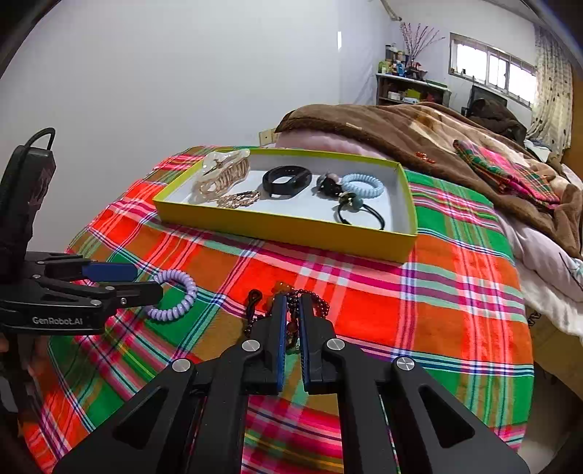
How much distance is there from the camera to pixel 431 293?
154 mm

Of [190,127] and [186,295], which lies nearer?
[186,295]

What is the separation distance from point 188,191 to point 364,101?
207.3 centimetres

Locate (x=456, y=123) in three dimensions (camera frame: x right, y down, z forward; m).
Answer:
(0.774, -0.567, 0.709)

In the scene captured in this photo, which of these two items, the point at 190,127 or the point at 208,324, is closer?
the point at 208,324

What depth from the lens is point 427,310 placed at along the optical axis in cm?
14.3

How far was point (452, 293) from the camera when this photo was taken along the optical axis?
151 millimetres

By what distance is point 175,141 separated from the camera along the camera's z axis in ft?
2.758

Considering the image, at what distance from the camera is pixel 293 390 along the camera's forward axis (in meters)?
0.117

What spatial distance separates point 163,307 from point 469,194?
1.382 feet

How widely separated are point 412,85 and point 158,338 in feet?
8.374

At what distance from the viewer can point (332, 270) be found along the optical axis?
18.3cm

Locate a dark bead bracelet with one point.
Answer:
(317, 302)

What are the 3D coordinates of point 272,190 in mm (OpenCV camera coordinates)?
(-20, -63, 255)

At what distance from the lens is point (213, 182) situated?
255 mm

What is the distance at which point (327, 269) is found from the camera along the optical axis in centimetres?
18.3

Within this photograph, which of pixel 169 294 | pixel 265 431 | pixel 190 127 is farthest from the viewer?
pixel 190 127

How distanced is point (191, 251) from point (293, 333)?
0.140m
